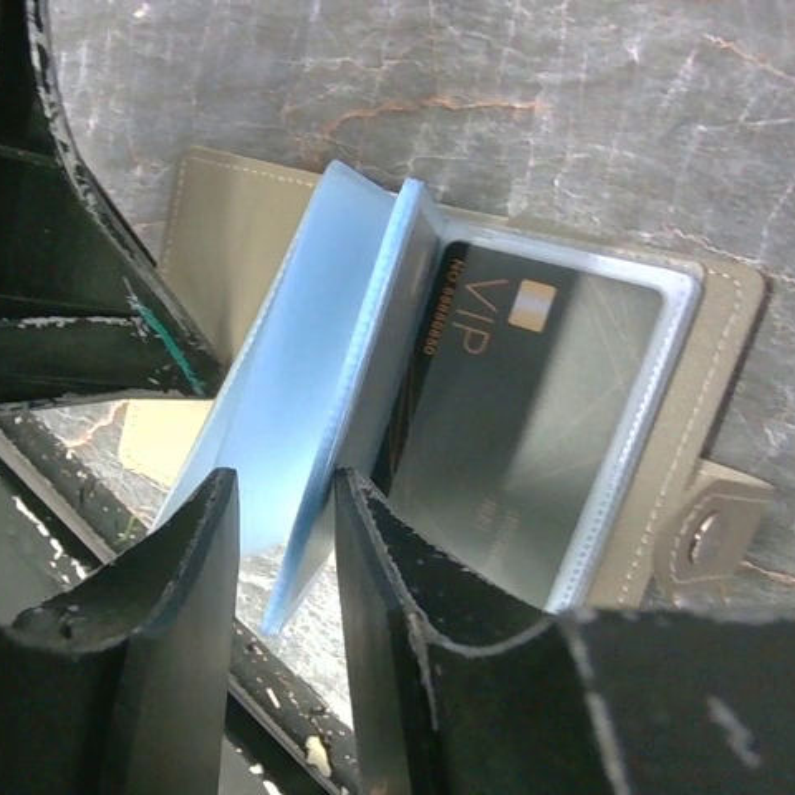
How should I move, left or right, to get my gripper in line with the card holder @ column 693, row 504?
(A) left
(B) right
(B)

